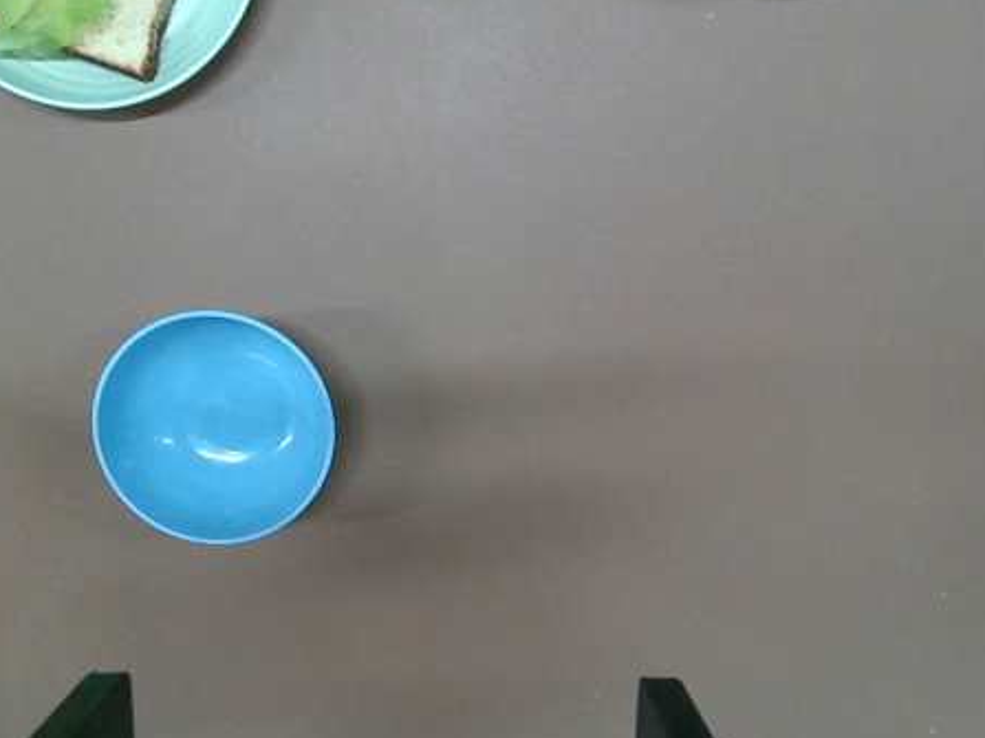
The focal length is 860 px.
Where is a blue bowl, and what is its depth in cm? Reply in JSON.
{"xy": [212, 413], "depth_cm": 50.8}
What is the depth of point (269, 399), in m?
0.51
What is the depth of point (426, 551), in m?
0.54
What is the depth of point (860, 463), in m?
0.53
